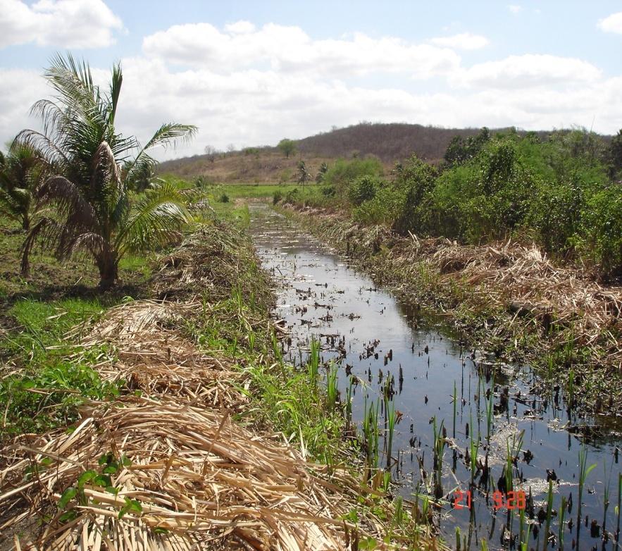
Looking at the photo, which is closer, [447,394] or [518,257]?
[447,394]

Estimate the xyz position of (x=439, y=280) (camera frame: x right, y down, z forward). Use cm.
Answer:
(283, 10, 1184)

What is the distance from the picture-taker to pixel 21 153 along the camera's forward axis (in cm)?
1330

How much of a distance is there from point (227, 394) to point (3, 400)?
1.83 m

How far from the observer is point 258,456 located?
3.72 meters

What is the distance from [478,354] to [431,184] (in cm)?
976

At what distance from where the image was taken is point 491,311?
9242 mm

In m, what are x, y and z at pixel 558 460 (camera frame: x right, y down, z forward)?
(2.40, 1.79, 5.20)

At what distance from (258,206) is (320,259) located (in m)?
27.7

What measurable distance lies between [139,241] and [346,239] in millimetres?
11087

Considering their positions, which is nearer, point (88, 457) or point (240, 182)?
point (88, 457)

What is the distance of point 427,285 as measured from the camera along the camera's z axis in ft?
39.3

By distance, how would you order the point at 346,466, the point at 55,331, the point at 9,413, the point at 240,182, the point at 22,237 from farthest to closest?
the point at 240,182, the point at 22,237, the point at 55,331, the point at 346,466, the point at 9,413

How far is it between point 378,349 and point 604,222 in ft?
14.4

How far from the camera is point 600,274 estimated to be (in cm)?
919

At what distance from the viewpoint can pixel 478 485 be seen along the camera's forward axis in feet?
15.5

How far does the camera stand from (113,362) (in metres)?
5.07

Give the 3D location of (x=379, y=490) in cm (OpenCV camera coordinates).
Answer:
(54, 171, 426)

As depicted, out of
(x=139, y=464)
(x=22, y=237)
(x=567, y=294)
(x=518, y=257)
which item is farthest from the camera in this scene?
(x=22, y=237)

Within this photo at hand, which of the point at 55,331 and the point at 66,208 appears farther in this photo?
the point at 66,208

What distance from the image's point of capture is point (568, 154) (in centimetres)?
1952

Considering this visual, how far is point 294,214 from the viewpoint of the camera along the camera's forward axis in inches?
1293

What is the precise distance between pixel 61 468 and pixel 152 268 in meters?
8.48
